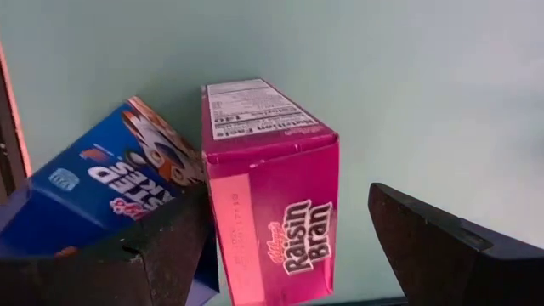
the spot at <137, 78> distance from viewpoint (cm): 19
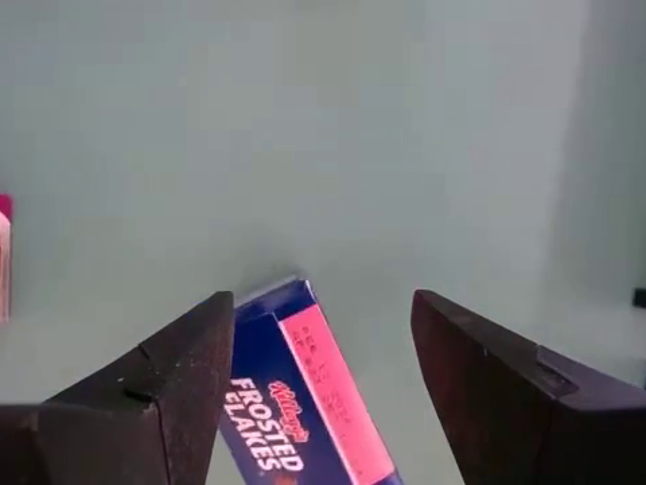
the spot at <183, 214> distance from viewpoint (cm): 26
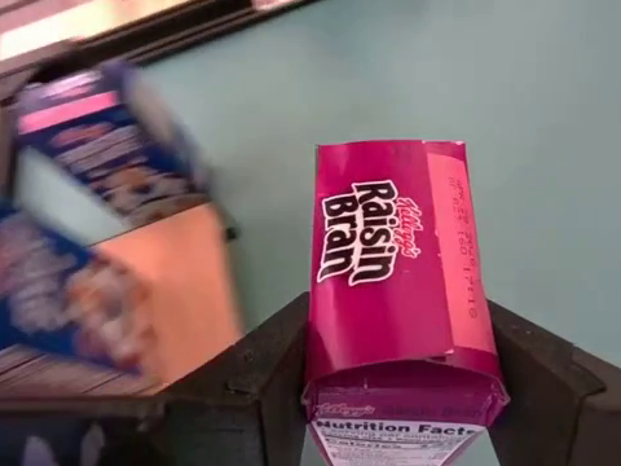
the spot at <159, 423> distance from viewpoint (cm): 4
